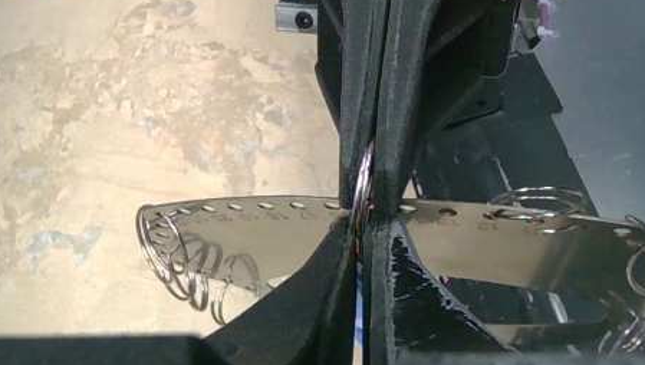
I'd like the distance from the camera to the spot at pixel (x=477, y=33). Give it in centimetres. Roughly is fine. 18 centimetres
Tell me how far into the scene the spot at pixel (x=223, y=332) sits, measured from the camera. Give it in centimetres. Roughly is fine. 8 centimetres
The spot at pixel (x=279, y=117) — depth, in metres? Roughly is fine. 0.51 metres
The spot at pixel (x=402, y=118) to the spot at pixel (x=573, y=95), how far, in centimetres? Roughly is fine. 37 centimetres
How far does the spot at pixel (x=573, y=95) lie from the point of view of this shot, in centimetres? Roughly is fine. 45 centimetres
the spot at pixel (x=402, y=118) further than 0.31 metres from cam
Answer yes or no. no
